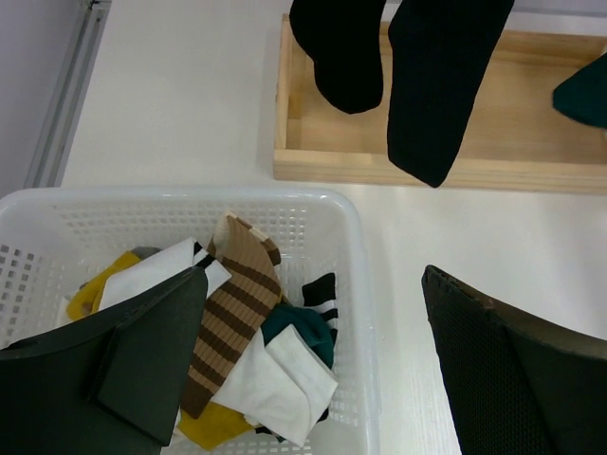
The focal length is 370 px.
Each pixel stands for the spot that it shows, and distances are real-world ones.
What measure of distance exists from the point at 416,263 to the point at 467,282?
0.211ft

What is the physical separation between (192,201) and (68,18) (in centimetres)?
45.9

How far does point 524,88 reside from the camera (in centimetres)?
55.4

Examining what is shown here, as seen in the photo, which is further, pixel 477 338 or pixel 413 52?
pixel 413 52

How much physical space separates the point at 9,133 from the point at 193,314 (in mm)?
504

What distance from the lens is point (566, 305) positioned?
444mm

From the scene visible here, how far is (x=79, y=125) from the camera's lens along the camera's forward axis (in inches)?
19.32

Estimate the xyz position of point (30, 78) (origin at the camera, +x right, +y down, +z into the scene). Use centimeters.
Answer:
(-38.1, -20.6, 50.3)

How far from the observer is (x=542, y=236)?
47.5 centimetres

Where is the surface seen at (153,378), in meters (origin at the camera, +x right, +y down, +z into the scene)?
(-0.043, 0.042, 0.102)

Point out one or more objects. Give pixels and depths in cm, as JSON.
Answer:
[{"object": "black socks", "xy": [432, 85], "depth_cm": 28.5}, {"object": "basket", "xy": [356, 285], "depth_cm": 33.3}]

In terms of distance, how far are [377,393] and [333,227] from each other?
158 millimetres

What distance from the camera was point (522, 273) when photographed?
455 millimetres

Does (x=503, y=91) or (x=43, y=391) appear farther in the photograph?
(x=503, y=91)

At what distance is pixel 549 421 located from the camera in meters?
0.07

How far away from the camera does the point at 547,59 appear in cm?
56.1

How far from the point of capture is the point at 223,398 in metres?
0.35

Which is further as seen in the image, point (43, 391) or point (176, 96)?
point (176, 96)
